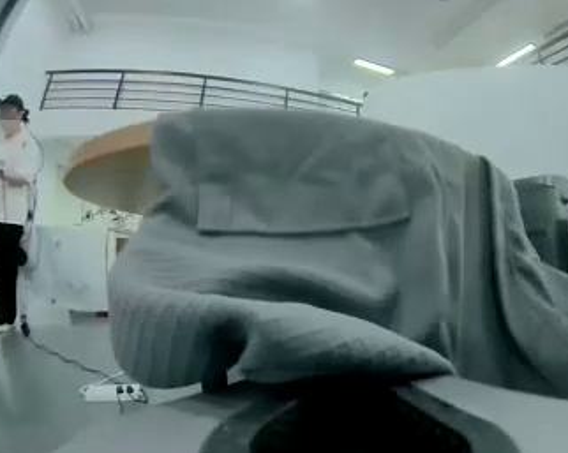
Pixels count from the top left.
what depth is the spot at (523, 136) at
1) 1.8 feet
2) 5.6 feet
3) 3.2 feet
2) 5.6 feet
which is nearer, the spot at (290, 74) or the spot at (554, 60)
1) the spot at (554, 60)
2) the spot at (290, 74)
1) the spot at (554, 60)
Find how much deeper the spot at (478, 96) is than the spot at (535, 89) in this image.
1) 1.3 feet
2) 0.5 feet
3) 2.1 feet
4) 0.8 feet
3) 2.1 feet
